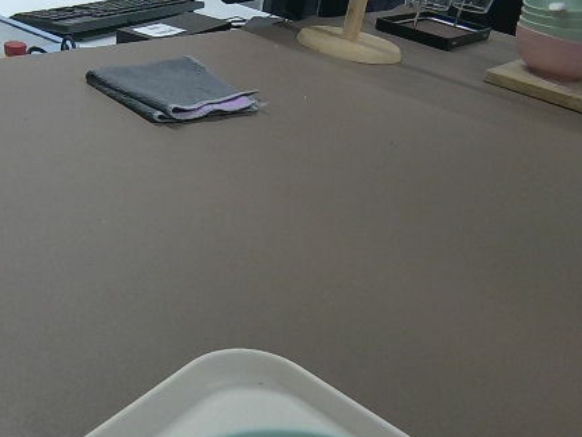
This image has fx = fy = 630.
Determine whether the spot at pixel (481, 203) is positioned at a distance of less than 0.2 m from the camera.
no
Do you think the spot at pixel (531, 225) or the spot at pixel (494, 380) is closer to the camera?
spot at pixel (494, 380)
depth check: the spot at pixel (253, 253) vs the spot at pixel (76, 417), which is farther
spot at pixel (253, 253)
What's the range from the camera to the spot at pixel (199, 102)? Give it in m. Just the number.
0.559
